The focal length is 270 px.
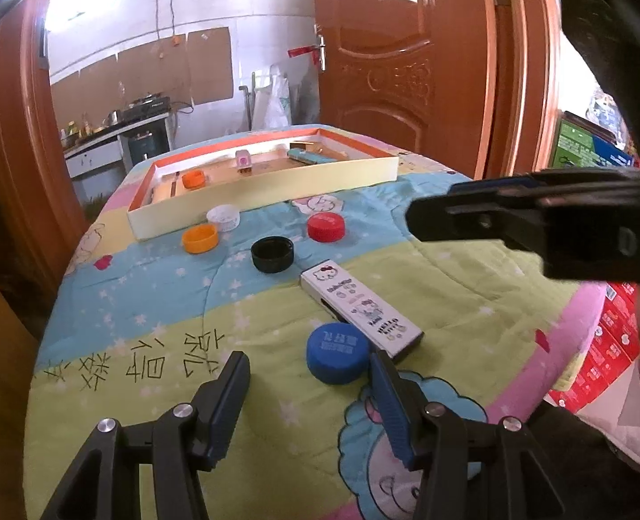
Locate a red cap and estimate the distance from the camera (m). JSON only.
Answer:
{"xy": [326, 227], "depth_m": 0.209}

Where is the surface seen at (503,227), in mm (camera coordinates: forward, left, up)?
(75, -60, 12)

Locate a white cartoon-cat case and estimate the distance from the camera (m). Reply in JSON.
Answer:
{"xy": [358, 309], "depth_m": 0.141}

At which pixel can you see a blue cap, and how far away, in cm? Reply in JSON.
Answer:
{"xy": [338, 358], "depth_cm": 11.4}

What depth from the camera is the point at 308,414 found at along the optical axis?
0.103 metres

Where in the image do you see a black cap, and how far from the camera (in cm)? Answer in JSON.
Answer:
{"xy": [272, 254], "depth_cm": 19.5}

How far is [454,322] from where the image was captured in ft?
0.468

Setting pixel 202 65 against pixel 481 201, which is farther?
pixel 202 65

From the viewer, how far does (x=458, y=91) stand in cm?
53.7

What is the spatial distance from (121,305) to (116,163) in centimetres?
191.4

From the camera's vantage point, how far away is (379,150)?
32.9 centimetres

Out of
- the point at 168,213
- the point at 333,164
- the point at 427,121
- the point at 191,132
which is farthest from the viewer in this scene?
the point at 191,132

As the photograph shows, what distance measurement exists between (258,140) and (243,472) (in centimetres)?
46.2

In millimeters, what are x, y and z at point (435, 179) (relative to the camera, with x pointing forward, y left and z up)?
(339, -157, 112)

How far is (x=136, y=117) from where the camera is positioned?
120.4cm

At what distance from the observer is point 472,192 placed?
8.7cm

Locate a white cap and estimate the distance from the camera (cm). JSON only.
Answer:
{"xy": [223, 218], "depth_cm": 22.8}

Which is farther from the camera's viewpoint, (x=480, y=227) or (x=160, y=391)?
(x=160, y=391)

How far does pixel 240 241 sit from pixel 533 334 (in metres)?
0.226

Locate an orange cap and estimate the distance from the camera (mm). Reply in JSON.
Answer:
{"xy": [200, 239], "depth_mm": 208}

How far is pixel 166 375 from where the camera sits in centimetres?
11.4

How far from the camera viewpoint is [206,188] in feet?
0.751

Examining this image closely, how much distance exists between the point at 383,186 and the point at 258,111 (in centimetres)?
161.3
